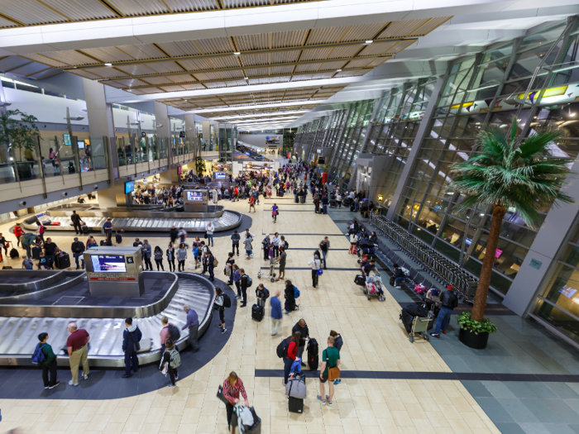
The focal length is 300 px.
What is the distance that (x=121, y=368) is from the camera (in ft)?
22.0

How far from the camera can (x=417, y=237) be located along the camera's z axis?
15070mm

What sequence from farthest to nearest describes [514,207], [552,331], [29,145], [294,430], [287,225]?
[287,225] → [29,145] → [552,331] → [514,207] → [294,430]

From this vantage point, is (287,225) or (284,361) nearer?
(284,361)

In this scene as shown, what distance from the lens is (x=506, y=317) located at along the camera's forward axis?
8.87 meters

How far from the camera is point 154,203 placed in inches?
925

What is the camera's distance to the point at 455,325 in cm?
845

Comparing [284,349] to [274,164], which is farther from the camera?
[274,164]

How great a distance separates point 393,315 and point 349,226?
8283 millimetres

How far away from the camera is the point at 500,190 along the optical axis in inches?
246

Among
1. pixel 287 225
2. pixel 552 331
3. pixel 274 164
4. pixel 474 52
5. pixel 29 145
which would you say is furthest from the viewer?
pixel 274 164

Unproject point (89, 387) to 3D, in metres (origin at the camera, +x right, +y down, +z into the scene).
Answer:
(-4.05, 3.46, 6.14)

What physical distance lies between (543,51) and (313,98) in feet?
47.1

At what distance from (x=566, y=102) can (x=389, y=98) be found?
15142 millimetres

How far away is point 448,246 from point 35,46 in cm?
1507

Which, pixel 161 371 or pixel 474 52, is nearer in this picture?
pixel 161 371

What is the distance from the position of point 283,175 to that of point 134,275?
29.6 metres

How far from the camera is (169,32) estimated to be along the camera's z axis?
6.82 m

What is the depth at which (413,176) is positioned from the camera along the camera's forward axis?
16.9 meters

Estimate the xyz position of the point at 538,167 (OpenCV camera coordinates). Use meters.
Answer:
(5.00, -1.00, 6.08)

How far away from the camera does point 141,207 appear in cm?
2008

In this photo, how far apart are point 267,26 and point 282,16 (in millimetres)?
421

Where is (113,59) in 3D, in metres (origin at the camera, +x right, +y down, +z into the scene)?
(-5.33, -4.77, 9.19)
